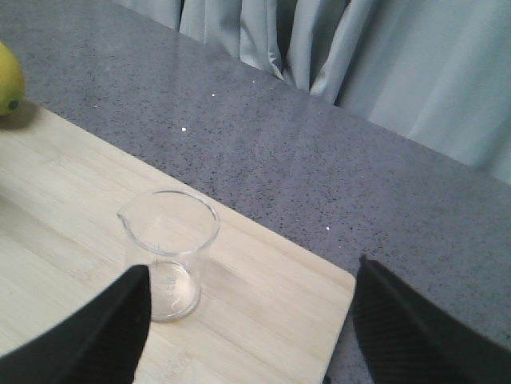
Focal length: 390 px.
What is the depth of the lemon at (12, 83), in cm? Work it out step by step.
Actual size ≈ 5.1 cm
Endpoints: (12, 52), (12, 112)
Size in the image = 112 − 52 = 60 px
Depth = focal length × actual size / size in the image = 390 × 5.1 / 60 = 33.1 cm
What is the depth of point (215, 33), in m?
0.62
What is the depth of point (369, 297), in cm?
10.3
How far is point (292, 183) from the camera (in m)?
0.40
